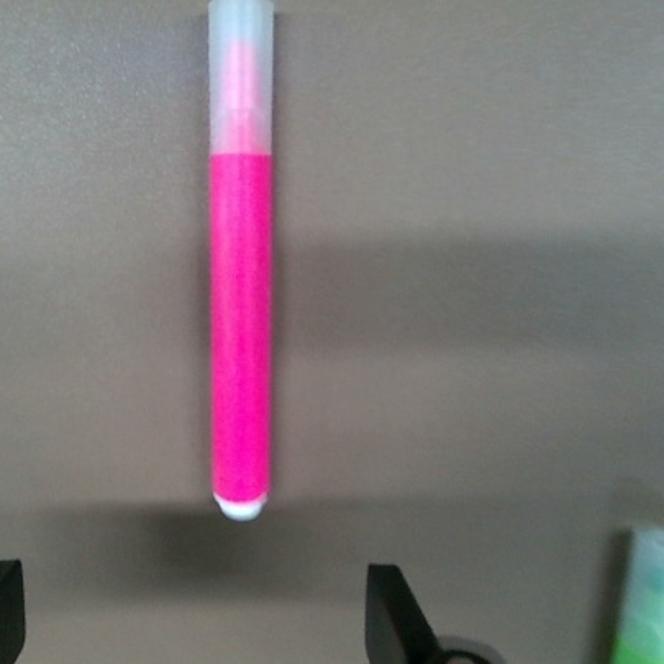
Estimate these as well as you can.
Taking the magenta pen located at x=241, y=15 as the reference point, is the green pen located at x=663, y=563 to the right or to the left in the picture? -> right
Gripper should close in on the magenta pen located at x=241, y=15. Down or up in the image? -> up
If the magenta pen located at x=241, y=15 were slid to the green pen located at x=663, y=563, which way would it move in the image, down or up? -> down
